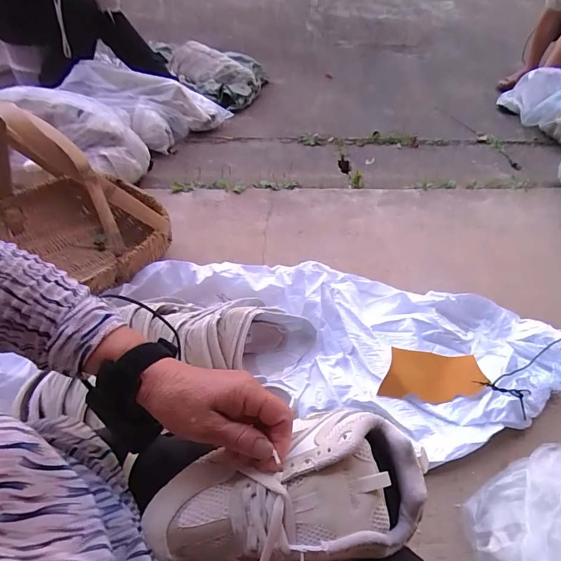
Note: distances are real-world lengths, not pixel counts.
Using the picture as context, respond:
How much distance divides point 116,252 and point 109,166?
601mm

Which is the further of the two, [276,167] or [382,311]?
[276,167]

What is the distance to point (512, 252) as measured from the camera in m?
1.11

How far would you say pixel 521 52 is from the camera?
83.53 inches

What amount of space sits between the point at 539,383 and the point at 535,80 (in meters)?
1.81

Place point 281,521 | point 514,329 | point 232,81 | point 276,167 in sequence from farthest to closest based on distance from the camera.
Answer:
point 232,81 → point 276,167 → point 514,329 → point 281,521

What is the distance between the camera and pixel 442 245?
114.9 centimetres

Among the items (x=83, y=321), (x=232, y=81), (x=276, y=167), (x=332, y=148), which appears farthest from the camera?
(x=232, y=81)

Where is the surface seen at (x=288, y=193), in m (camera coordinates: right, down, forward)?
(0.041, -0.321, 1.386)

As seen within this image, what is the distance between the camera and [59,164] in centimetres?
77.5

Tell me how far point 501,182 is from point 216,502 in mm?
1648

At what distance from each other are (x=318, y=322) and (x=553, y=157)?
1.78 meters

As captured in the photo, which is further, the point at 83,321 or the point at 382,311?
the point at 382,311

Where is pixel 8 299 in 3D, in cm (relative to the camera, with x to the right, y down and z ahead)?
(-20.7, 1.6, 31.8)

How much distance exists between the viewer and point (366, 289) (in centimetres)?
102.6

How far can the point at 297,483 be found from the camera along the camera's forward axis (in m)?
0.30

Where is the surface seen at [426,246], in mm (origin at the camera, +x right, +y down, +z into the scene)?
(483, -110, 1157)

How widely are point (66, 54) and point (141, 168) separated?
69.9 cm

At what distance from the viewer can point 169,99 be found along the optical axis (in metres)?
1.60

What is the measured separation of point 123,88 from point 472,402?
5.525ft

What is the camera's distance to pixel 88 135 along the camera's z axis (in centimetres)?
126.6

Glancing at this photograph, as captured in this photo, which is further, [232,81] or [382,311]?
[232,81]

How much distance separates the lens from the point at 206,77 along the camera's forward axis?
194.2cm
